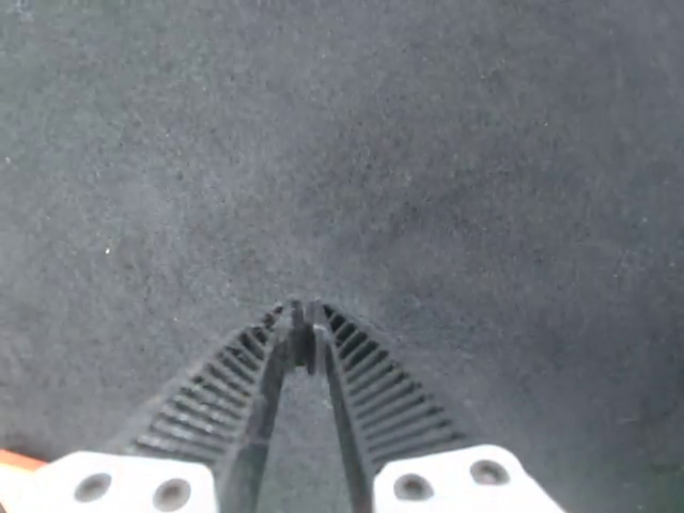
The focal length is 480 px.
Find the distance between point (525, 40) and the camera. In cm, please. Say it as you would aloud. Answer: Fourteen centimetres
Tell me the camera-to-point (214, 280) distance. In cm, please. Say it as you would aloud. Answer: Sixteen centimetres
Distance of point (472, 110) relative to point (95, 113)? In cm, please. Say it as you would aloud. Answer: Twelve centimetres
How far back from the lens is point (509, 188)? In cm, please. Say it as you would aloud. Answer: Fourteen centimetres
